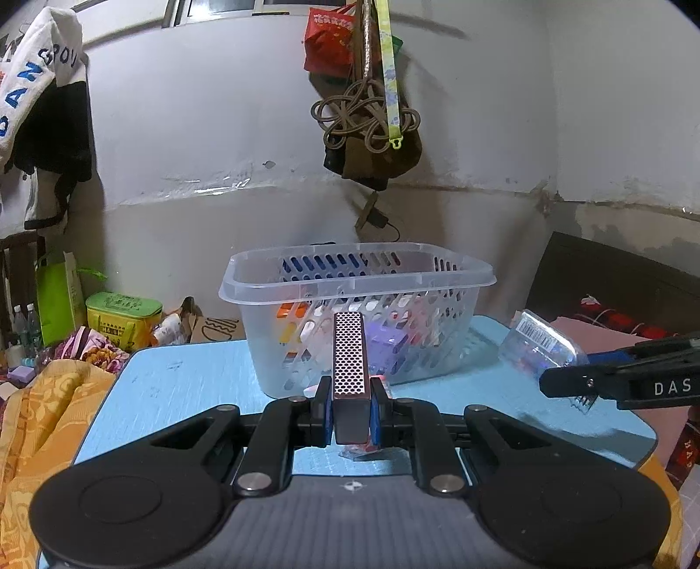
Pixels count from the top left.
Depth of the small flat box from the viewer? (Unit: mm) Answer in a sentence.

The z-distance from the camera to the small flat box is 132mm.

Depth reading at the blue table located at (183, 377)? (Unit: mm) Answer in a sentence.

Looking through the camera, the blue table located at (183, 377) is about 359mm away.

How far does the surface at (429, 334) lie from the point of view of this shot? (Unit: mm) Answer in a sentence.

In this image, the depth of the surface at (429, 334) is roughly 340mm.

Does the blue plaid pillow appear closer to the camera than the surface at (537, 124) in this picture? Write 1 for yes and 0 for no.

I can't spot any blue plaid pillow.

